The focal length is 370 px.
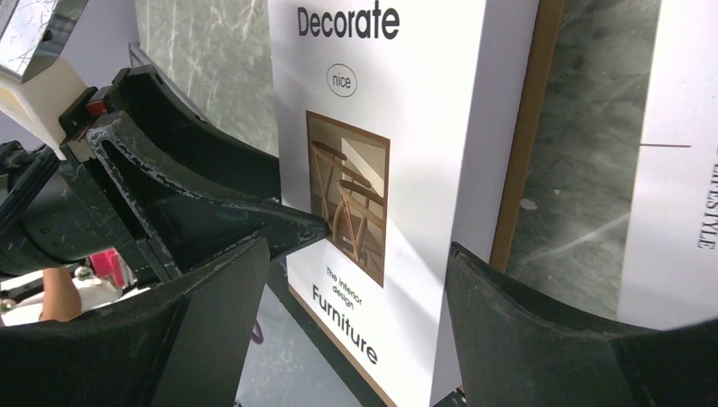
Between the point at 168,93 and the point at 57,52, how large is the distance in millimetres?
69

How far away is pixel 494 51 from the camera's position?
118 mm

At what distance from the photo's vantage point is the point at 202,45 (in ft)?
1.28

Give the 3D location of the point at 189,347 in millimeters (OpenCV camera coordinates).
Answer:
(-42, 35, 87)

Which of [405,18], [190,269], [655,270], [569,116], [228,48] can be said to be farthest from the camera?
[228,48]

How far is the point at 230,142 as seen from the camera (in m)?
0.23

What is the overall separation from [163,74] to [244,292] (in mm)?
489

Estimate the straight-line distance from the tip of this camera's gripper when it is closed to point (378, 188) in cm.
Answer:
3.3

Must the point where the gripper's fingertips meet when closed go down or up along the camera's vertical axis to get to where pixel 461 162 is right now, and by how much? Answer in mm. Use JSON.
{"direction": "up", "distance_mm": 32}

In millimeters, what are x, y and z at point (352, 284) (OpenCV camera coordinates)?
(-7, 47, 209)

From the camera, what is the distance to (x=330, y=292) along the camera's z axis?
9.25 inches

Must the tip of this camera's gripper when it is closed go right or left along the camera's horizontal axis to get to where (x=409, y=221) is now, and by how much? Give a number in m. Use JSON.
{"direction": "right", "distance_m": 0.024}

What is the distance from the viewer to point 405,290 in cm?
16.9

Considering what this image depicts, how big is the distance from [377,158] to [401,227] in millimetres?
32

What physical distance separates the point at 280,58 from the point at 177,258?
0.399 feet

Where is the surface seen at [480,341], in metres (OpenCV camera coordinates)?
(0.031, 0.037, 0.098)

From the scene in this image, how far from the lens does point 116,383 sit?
0.204 feet

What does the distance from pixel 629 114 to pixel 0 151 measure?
0.909ft

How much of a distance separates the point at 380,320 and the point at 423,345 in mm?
32

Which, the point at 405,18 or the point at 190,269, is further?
the point at 190,269

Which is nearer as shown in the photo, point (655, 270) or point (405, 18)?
point (655, 270)

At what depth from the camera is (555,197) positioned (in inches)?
6.63

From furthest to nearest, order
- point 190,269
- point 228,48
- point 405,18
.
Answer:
point 228,48 → point 190,269 → point 405,18

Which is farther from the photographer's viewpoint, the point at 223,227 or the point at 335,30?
the point at 223,227

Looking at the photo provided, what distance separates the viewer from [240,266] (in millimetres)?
120

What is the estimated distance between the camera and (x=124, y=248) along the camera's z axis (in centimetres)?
17.6

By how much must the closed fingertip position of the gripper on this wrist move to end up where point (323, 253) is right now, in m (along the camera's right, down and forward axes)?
(-0.020, 0.013, 0.079)
